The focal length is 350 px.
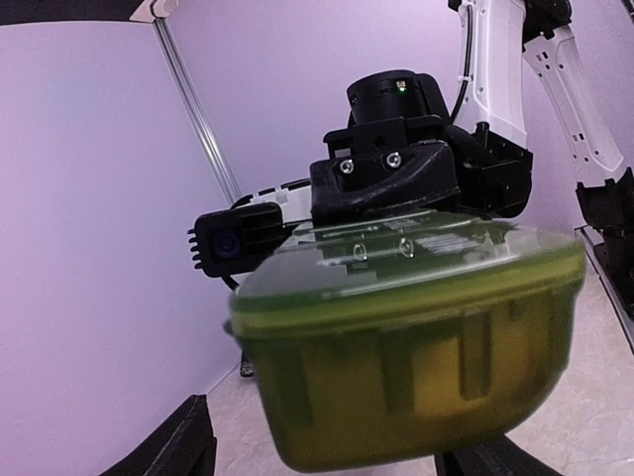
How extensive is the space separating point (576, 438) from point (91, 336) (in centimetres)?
69.8

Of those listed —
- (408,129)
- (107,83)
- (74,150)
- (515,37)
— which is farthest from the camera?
(107,83)

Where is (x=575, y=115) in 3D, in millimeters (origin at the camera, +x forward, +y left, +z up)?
(311, -297, 142)

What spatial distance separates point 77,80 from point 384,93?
0.731 m

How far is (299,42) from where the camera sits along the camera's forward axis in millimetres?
695

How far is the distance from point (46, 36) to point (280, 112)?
608 mm

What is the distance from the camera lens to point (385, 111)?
0.228 metres

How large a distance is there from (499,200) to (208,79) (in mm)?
834

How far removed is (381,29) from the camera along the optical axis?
610 mm

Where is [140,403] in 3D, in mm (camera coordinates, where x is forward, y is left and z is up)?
(549, 334, -308)

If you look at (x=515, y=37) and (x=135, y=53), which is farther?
(x=135, y=53)

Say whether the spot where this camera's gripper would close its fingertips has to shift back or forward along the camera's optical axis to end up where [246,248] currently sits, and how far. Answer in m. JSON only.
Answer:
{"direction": "forward", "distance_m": 0.090}

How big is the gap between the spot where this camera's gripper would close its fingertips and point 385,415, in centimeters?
6.2

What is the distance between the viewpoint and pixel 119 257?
61.1 cm

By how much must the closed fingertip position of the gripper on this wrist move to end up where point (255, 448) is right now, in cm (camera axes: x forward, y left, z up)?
(31.9, 8.7, -23.5)

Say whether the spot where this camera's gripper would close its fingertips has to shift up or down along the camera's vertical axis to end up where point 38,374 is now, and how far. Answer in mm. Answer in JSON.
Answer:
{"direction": "down", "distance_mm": 171}

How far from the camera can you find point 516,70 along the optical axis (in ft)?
0.824

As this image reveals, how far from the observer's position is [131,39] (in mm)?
741

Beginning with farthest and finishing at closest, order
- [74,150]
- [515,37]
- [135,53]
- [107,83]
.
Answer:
[135,53] > [107,83] > [74,150] > [515,37]

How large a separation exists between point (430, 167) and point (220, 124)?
33.25 inches

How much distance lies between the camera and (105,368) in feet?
1.702

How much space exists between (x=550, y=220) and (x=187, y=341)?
78.3 cm

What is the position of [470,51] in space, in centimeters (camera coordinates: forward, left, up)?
(26.3, -13.6, 16.8)

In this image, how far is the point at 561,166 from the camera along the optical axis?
545mm

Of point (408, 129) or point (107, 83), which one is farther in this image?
point (107, 83)

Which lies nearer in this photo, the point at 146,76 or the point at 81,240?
the point at 81,240

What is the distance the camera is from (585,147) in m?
0.320
